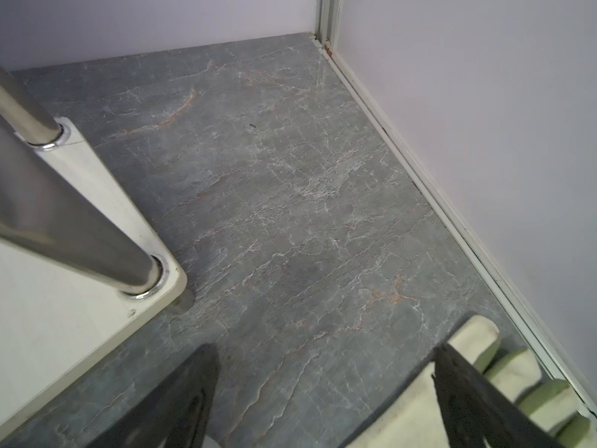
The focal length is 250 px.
<question>How far does the camera sit from the surface at (254,18)?
A. 84 centimeters
B. 44 centimeters
C. 12 centimeters
D. 23 centimeters</question>
<answer>B. 44 centimeters</answer>
<question>What is the distance between the surface at (175,310) and the cream glove at (397,419), measured point to point?
A. 66 centimeters
B. 37 centimeters
C. 20 centimeters
D. 11 centimeters</question>
<answer>C. 20 centimeters</answer>
<question>distance from camera to the cream glove at (397,419)?
A. 35 centimeters
B. 20 centimeters
C. 7 centimeters
D. 12 centimeters</question>
<answer>B. 20 centimeters</answer>
<question>Which is the closer of the two, the surface at (103,332) or the surface at (131,60)?
A. the surface at (103,332)
B. the surface at (131,60)</question>
<answer>A. the surface at (103,332)</answer>
<question>Compute the depth of the surface at (559,118) in camera coordinates.
A. 39 centimeters
B. 19 centimeters
C. 9 centimeters
D. 5 centimeters</question>
<answer>B. 19 centimeters</answer>
<question>I'm trying to tell which is farther from the camera, the surface at (175,310) or the surface at (489,215).
A. the surface at (175,310)
B. the surface at (489,215)</question>
<answer>B. the surface at (489,215)</answer>
<question>distance from camera to the surface at (355,199)?
A. 20 centimeters
B. 30 centimeters</question>
<answer>B. 30 centimeters</answer>
